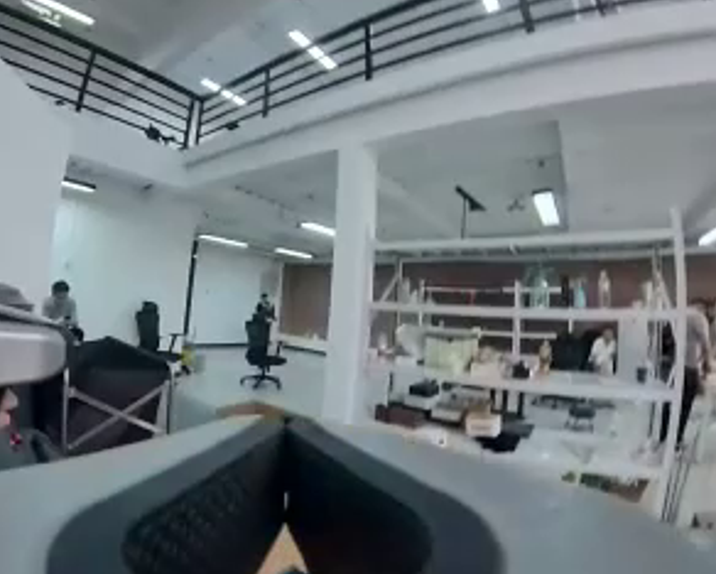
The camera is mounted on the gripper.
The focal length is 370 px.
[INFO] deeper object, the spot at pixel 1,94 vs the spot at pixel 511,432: spot at pixel 511,432
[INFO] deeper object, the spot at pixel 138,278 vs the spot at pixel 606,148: spot at pixel 138,278
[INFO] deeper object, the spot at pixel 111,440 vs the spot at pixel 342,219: spot at pixel 342,219
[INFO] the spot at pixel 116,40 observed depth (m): 4.7
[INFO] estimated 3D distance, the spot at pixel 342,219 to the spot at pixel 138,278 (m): 3.3
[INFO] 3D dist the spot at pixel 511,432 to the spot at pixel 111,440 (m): 2.3
